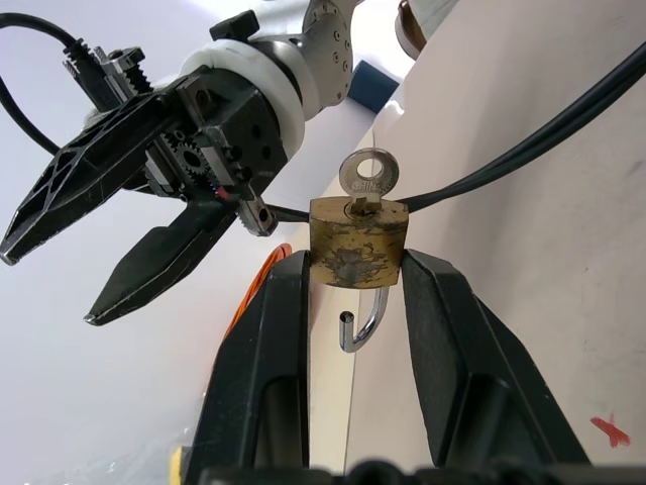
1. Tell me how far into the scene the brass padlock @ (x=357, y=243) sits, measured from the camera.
10.1 centimetres from the camera.
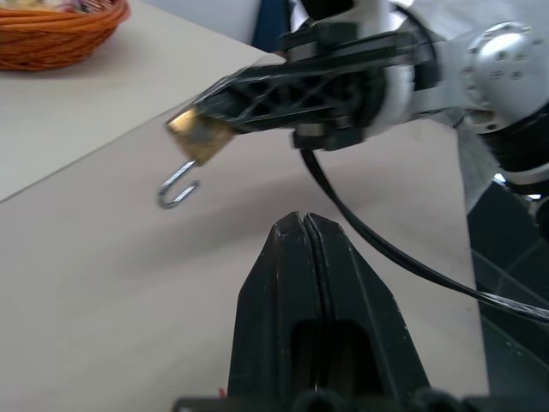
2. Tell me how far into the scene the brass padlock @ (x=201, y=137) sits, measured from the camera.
14.7 centimetres from the camera.
